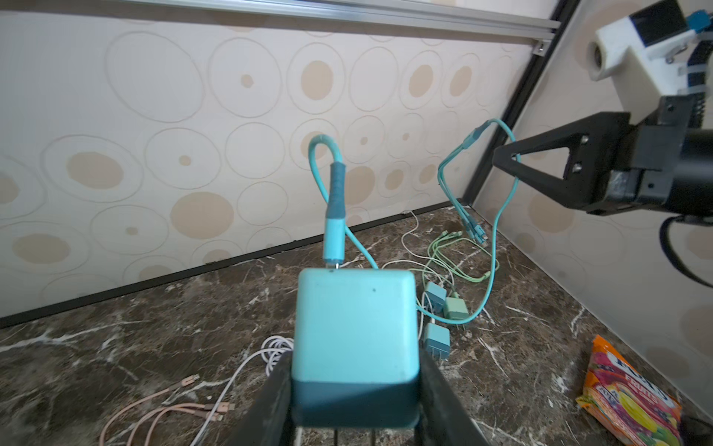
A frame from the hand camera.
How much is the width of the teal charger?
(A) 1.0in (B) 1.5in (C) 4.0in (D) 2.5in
B

